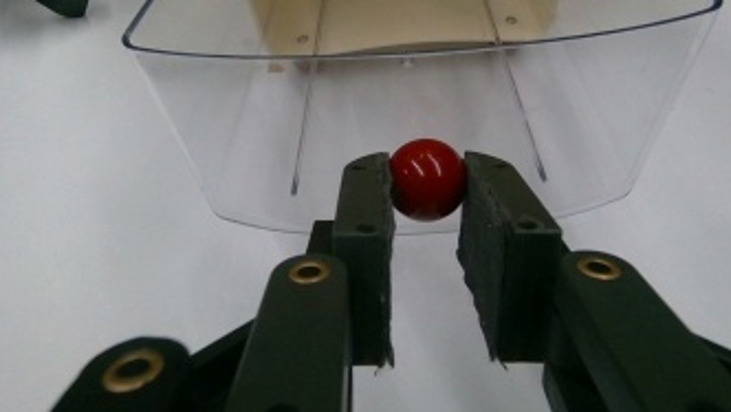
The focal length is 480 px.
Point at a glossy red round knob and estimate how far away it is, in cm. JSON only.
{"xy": [426, 164], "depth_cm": 9.6}
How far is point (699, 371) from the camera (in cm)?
5.0
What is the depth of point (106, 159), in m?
0.20
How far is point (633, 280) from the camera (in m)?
0.07
